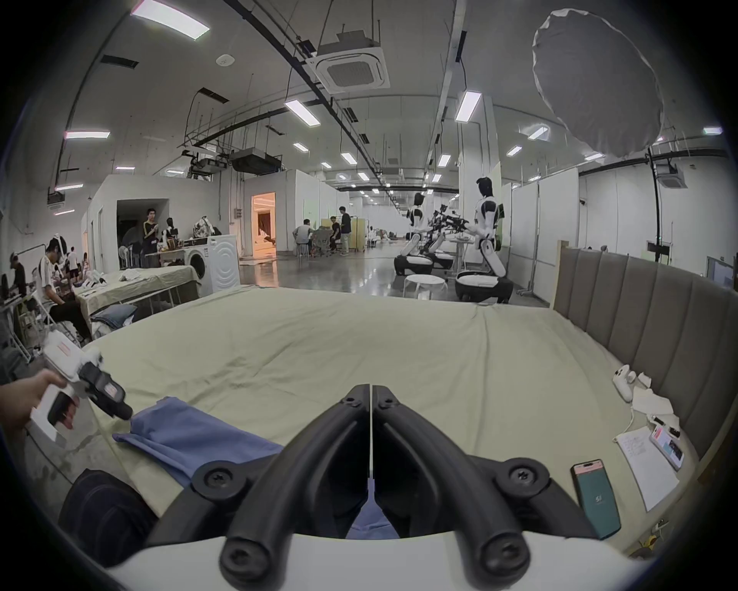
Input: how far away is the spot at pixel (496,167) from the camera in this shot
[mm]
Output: 2866 mm.
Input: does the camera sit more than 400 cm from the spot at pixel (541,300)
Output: No.
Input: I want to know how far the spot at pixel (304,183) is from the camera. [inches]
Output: 279.2 in.
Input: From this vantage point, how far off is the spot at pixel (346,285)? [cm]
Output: 359.6 cm.
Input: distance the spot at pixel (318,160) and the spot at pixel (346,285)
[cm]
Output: 660.8 cm.
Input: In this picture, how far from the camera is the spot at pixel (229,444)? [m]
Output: 0.250 m.
